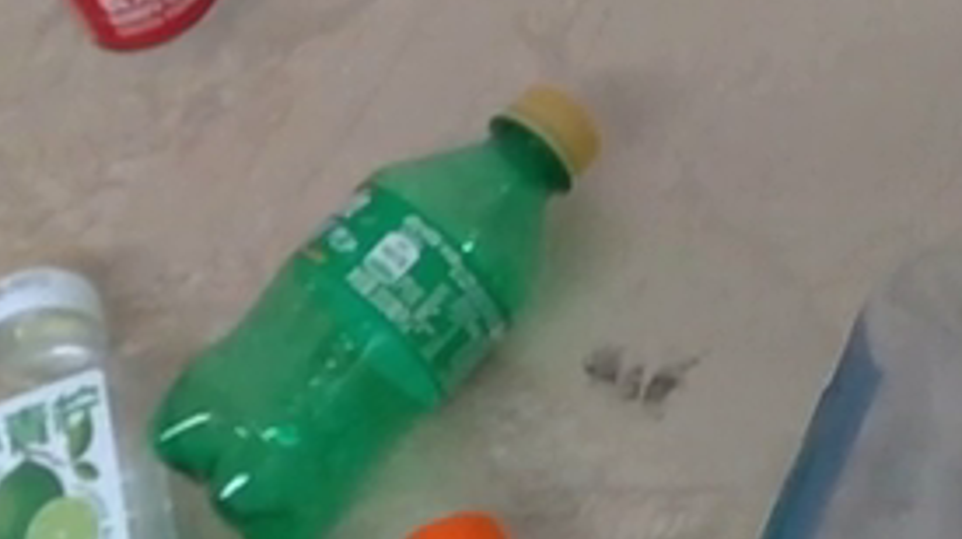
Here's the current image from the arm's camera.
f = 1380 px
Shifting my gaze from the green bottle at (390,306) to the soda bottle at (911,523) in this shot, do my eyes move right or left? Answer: right
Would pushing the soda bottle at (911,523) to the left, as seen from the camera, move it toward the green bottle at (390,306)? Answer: yes
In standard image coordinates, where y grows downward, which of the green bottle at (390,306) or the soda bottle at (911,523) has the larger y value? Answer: the soda bottle
